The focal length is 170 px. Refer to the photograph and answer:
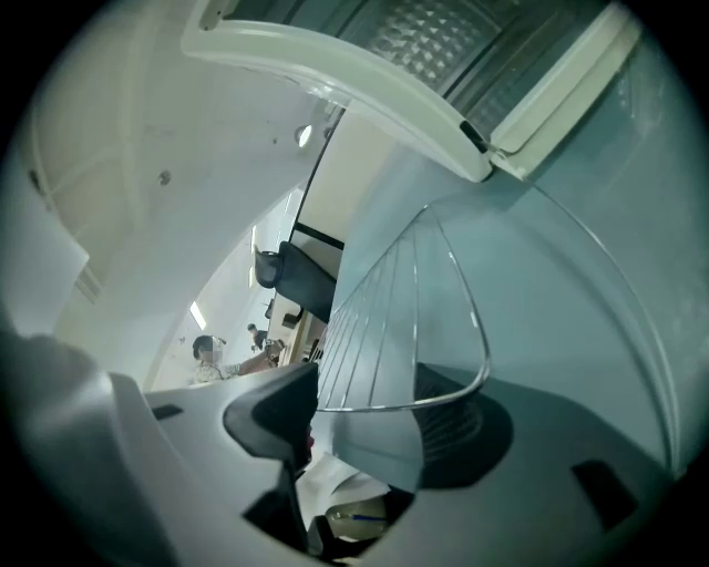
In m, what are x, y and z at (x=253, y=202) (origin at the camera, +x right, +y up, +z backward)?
(-2.179, 1.602, -2.802)

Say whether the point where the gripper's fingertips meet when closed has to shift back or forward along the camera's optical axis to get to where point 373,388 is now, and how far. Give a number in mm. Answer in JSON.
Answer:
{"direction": "forward", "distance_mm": 48}

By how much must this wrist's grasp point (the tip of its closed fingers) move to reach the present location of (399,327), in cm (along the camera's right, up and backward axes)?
(4.4, 0.8, -5.5)

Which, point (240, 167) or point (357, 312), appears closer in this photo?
point (357, 312)

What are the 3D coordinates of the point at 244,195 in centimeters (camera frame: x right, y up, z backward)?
(-225.9, 166.4, -259.6)

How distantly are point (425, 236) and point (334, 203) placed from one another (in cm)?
63.8

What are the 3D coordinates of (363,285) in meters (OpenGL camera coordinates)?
(0.003, -0.006, -0.293)

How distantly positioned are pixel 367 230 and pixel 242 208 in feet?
10.96

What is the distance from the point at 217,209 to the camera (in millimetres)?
2106

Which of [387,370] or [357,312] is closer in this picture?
[387,370]

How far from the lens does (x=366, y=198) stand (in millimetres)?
590

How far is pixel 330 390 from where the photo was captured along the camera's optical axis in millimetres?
238

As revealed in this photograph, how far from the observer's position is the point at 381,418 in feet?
0.41

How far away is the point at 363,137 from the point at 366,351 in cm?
68.4

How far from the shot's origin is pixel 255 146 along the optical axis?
2.65 m

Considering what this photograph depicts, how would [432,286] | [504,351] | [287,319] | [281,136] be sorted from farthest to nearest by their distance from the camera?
[281,136], [287,319], [432,286], [504,351]

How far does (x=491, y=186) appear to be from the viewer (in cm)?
11.1

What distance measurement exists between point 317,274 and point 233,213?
287.3 centimetres

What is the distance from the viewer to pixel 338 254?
3.000 ft

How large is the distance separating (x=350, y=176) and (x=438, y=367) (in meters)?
0.71

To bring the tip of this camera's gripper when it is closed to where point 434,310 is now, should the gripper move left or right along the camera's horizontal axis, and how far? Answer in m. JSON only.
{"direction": "right", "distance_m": 0.067}

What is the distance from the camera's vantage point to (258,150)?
9.057 ft

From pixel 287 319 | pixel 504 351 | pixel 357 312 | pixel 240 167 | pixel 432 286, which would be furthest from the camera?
pixel 240 167

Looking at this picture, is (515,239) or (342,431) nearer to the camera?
(515,239)

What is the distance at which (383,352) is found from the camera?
0.17 metres

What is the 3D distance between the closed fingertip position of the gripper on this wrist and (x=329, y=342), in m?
0.25

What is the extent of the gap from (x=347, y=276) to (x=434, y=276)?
288 mm
